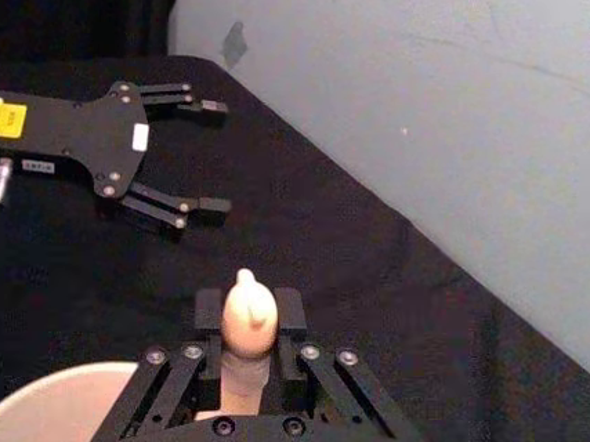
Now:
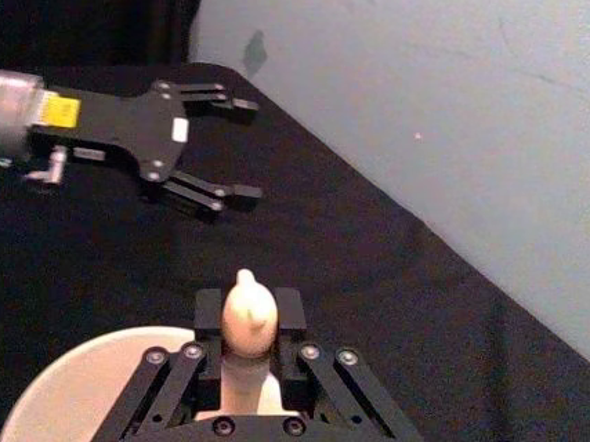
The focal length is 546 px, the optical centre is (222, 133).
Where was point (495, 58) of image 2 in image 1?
[484, 48]
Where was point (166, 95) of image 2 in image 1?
[125, 99]
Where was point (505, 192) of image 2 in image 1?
[496, 189]
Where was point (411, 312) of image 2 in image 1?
[399, 320]
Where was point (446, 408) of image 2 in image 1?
[439, 426]
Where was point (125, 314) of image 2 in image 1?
[92, 332]
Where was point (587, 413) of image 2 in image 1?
[588, 426]
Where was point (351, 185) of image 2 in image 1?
[335, 183]
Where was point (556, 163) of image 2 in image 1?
[549, 158]
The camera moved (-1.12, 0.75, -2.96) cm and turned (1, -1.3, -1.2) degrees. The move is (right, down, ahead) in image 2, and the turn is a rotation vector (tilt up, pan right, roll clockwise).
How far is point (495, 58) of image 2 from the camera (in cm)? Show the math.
Same point in image 1: (484, 48)
Lens distortion: small
With the camera's turn undone = (484, 48) rotated by (-1, 1.3, 1.2) degrees = (500, 63)
Disparity in x = 500 - 495 = 5 px, too small to triangulate
Estimated depth: about 45.7 cm
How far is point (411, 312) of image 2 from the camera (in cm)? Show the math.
Same point in image 1: (399, 320)
Lens distortion: small
With the camera's turn undone = (399, 320) rotated by (-1, 1.3, 1.2) degrees = (410, 336)
Disparity in y = 336 - 312 = 24 px
Pixels from centre = 336 - 133 = 203 px
Depth = (focal length * move down - pixels from centre * move ahead) / disparity = (546 * 0.75 - 203 * (-2.96)) / 24 = (409.5 - (-600.88)) / 24 = 1010.38 / 24 = 42.1 cm
